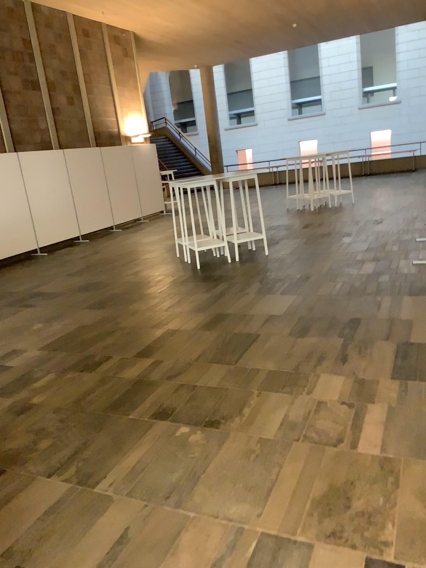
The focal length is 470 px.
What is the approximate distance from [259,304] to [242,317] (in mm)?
375

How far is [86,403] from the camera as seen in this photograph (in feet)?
10.0

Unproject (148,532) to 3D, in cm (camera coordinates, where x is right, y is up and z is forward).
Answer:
(-26, -105, 195)

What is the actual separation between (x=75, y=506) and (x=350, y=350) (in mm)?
2092

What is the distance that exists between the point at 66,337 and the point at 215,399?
6.30 feet

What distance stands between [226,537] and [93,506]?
2.13 ft

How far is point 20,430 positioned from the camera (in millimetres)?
2834

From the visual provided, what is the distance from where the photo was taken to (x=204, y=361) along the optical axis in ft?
11.4

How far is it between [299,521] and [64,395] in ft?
6.21

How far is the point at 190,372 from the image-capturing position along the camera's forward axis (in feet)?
10.9

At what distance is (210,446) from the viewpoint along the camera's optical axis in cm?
247

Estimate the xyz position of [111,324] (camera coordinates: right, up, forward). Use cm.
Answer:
(-96, -44, 450)

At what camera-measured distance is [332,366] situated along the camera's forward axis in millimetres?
3174

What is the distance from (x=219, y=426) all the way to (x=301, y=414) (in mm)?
465

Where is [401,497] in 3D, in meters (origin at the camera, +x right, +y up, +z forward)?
(0.79, -0.92, 1.97)

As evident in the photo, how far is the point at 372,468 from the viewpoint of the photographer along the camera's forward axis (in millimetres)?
2166

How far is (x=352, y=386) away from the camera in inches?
114

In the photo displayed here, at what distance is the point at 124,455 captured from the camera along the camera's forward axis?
8.14ft
